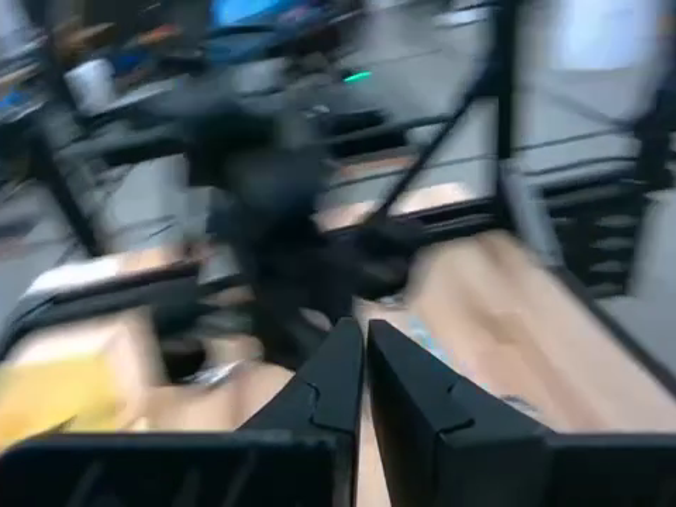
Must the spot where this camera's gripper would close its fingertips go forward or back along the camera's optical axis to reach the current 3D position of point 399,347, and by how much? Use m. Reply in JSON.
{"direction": "back", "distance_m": 0.021}

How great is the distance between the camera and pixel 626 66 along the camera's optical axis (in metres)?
3.662

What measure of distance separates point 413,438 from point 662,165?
76.6 centimetres

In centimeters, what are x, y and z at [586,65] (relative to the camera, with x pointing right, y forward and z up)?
(196.2, 365.8, 148.6)

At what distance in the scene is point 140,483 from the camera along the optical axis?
35 millimetres

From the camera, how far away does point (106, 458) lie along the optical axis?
3.4 centimetres

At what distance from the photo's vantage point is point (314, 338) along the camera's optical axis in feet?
0.816

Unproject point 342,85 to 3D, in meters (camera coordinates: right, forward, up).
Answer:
(0.011, 1.152, 0.424)

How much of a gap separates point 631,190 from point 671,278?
130.9 centimetres

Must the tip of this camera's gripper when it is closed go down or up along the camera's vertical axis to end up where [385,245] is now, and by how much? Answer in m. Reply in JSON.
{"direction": "up", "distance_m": 0.025}

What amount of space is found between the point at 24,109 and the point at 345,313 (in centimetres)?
185.0

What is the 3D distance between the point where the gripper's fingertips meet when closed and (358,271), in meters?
0.165

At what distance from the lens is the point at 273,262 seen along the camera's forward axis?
271 mm

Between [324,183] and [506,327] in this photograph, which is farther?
[506,327]

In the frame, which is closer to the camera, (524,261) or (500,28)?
(500,28)

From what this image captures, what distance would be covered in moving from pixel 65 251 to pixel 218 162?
2989 millimetres

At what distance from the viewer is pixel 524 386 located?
0.441 meters

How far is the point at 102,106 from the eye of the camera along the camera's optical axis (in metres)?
1.005

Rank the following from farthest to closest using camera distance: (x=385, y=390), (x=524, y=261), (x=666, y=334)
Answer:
(x=666, y=334) → (x=524, y=261) → (x=385, y=390)

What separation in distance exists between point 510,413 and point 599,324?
503mm

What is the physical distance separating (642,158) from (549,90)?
134.42 inches

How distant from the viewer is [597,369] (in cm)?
44.5

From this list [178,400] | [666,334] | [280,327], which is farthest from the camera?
[666,334]

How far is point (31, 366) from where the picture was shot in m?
0.484

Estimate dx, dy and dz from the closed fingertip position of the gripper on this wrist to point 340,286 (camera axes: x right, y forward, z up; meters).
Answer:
(-0.005, 0.157, 0.001)

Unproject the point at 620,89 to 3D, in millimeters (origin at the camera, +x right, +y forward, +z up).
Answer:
(2043, 3357, 1188)

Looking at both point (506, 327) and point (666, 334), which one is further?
point (666, 334)
